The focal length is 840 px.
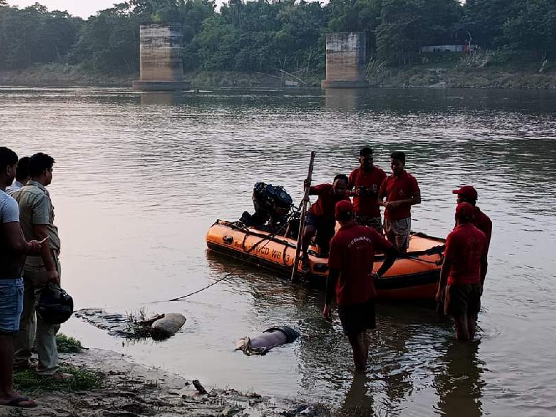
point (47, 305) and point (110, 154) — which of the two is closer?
point (47, 305)

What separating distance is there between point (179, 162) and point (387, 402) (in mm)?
19495

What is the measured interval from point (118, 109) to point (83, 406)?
54.7 meters

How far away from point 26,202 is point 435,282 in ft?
18.4

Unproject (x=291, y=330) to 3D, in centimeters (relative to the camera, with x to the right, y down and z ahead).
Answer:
(15, 134, 923)

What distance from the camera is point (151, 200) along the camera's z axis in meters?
18.6

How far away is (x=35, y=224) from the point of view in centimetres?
630

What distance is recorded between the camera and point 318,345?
29.6 ft

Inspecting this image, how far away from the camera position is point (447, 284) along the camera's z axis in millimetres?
8285

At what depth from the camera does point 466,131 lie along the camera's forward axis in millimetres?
38359

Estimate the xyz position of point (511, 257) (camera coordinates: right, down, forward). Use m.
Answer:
(3.68, 0.77, 13.26)

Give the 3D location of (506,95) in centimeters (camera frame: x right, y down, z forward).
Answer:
(2052, -1015, 7571)

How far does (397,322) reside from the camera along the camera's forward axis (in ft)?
32.8

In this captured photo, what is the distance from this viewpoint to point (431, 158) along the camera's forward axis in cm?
2714

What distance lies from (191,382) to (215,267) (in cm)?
531

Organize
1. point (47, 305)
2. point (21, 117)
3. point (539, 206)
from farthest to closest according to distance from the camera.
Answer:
point (21, 117) → point (539, 206) → point (47, 305)

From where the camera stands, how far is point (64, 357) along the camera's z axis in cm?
794

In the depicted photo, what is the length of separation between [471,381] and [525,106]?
171 ft

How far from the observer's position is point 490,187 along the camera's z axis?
2051 cm

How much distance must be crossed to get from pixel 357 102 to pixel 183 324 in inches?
2404

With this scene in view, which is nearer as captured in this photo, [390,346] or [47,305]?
[47,305]

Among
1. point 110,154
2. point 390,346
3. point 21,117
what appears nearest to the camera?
point 390,346

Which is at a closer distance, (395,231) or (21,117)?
(395,231)
